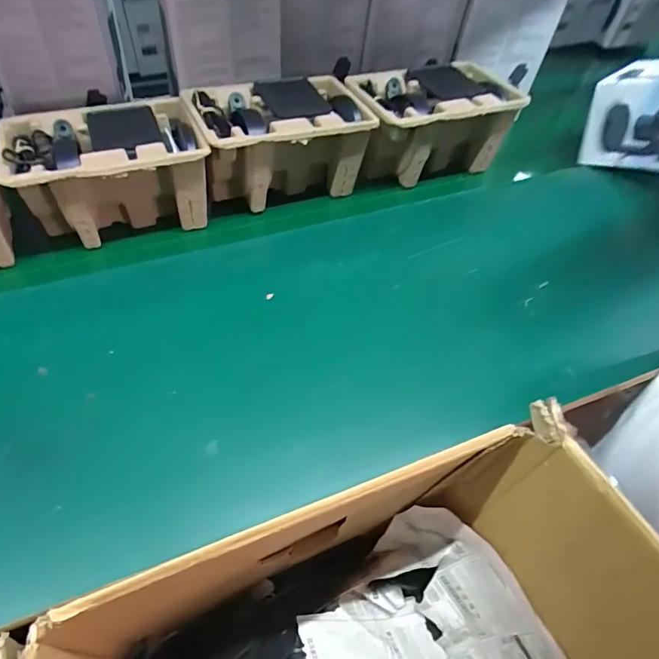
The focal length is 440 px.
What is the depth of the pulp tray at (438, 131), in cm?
65.2
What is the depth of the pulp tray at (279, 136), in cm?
60.1
